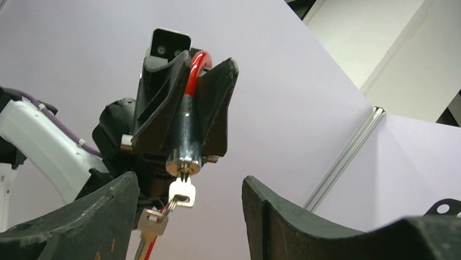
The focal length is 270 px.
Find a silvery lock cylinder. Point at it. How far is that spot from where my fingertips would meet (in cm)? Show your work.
Where the fingertips would meet: at (188, 179), depth ≈ 14.9 cm
Silvery lock cylinder: at (185, 157), depth ≈ 17.4 cm
Forward = object depth - fingertip depth = 17.4 - 14.9 = 2.5 cm
Right of the fingertips ≈ -0.3 cm
Down from the fingertips ≈ -1.1 cm
Total distance = √(forward² + right² + down²) = √(2.5² + (-0.3)² + (-1.1)²) = 2.7 cm
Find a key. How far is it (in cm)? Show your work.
Pixel: (181, 188)
Opposite edges: (181, 179), (181, 206)
Size in the image = 206 - 179 = 27 px
Actual size ≈ 1.7 cm
Distance = focal length × actual size / size in the image = 270 × 1.7 / 27 = 17.0 cm
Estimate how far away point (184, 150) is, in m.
0.176
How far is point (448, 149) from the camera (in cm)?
71.1
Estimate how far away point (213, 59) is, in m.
0.684
